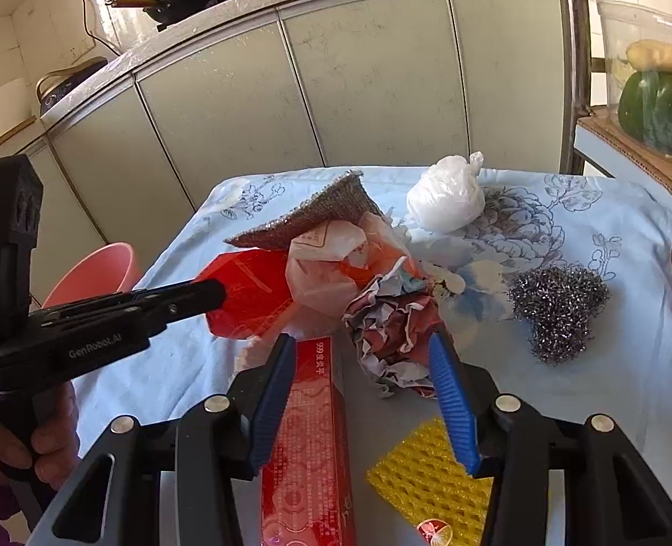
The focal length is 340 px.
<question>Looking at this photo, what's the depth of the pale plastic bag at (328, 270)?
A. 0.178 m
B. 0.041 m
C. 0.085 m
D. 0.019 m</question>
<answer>A</answer>
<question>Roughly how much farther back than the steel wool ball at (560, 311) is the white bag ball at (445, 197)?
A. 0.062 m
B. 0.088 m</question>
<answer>B</answer>
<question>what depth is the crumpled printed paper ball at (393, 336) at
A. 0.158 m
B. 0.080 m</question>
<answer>A</answer>
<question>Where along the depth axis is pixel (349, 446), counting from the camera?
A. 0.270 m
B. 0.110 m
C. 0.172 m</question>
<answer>C</answer>
